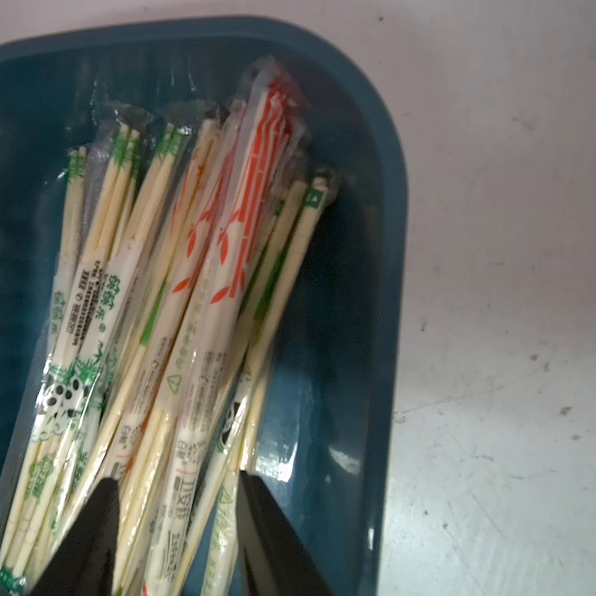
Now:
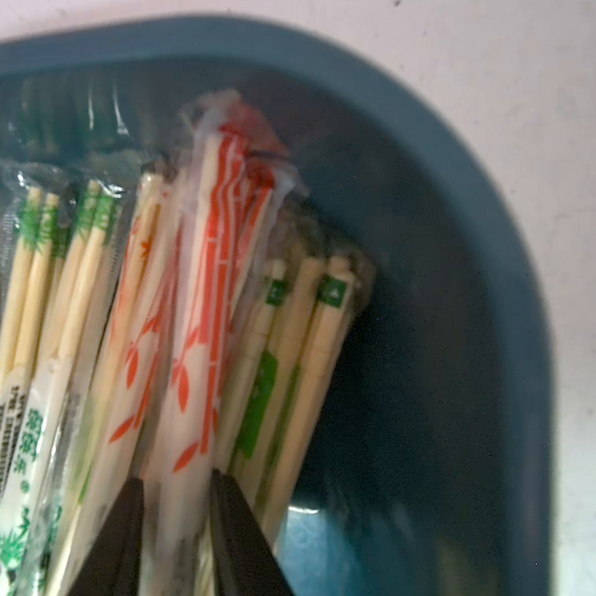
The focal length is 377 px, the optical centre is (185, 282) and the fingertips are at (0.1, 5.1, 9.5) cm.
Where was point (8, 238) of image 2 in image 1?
[100, 159]
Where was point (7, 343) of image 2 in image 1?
[95, 230]
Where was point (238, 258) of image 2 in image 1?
[269, 171]
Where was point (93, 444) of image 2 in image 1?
[152, 301]
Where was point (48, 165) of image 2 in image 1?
[138, 106]
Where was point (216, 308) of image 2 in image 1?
[252, 200]
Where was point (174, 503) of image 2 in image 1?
[208, 325]
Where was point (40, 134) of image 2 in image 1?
[130, 89]
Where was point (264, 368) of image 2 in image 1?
[271, 251]
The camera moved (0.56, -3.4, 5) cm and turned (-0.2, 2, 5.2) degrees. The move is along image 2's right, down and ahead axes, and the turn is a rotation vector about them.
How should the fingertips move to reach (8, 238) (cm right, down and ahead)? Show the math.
Match in image 1: (100, 159)
Lens distortion: small, but non-square pixels can throw off triangulation
Depth ≈ 11.7 cm
Right of the camera = (x - centre x) * depth / focal length = (8 - 185) * 11.7 / 377 = -5.5 cm
Down from the camera = (y - centre y) * depth / focal length = (238 - 282) * 11.7 / 377 = -1.4 cm
Offset = (right, down, depth) - fingertips = (-5.5, -1.4, 11.7) - (0.1, 5.1, 9.5) = (-5.6, -6.5, 2.2) cm
Is that point where the fingertips would close? no
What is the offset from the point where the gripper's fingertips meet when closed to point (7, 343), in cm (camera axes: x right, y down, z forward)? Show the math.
Match in image 1: (95, 230)
Lens distortion: small, but non-square pixels can throw off triangulation
Depth ≈ 11.0 cm
Right of the camera = (x - centre x) * depth / focal length = (7 - 185) * 11.0 / 377 = -5.2 cm
Down from the camera = (y - centre y) * depth / focal length = (343 - 282) * 11.0 / 377 = 1.8 cm
Offset = (right, down, depth) - fingertips = (-5.2, 1.8, 11.0) - (0.1, 5.1, 9.5) = (-5.3, -3.3, 1.5) cm
Is that point where the fingertips would close? no
